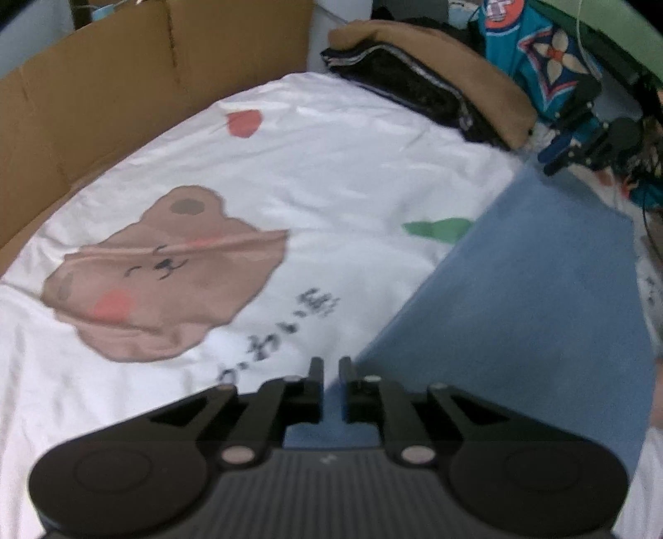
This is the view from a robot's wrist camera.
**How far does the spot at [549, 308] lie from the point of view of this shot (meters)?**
About 0.218 meters

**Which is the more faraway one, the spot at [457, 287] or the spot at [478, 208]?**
The spot at [478, 208]

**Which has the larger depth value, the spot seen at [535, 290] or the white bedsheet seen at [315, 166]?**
The white bedsheet

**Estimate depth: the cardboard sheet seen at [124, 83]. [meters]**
About 0.275 meters

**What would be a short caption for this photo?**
Gripper over blue fabric on a bear-print sheet

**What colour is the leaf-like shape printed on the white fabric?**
Green

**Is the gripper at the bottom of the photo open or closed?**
The gripper is slightly open, with a narrow gap between its fingertips.

